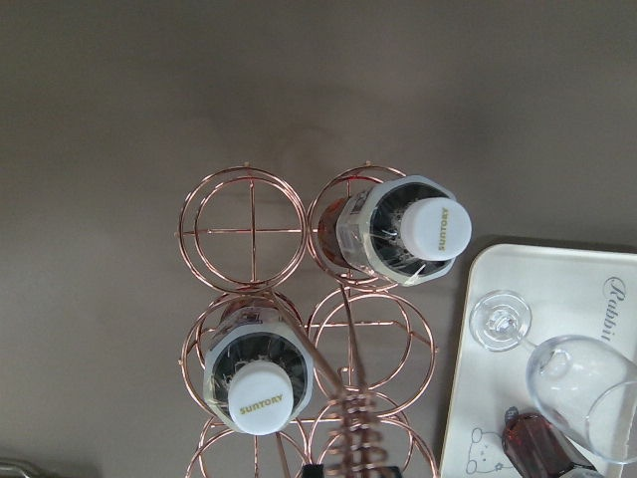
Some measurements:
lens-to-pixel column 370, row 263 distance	270mm.
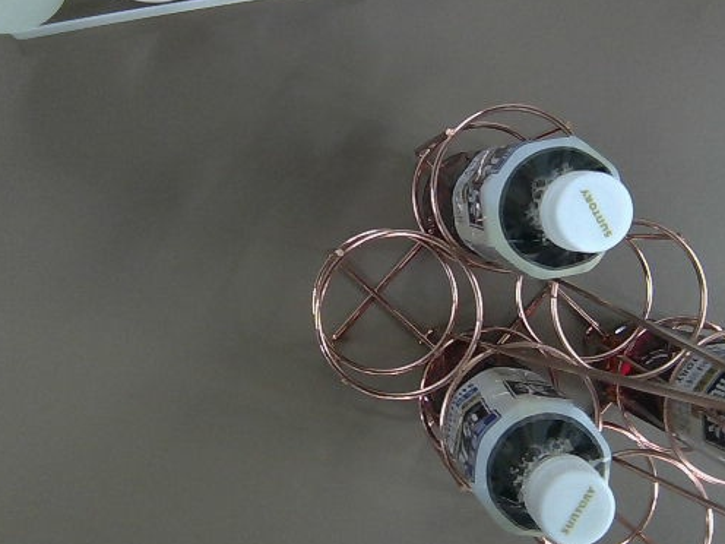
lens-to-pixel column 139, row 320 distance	447mm.
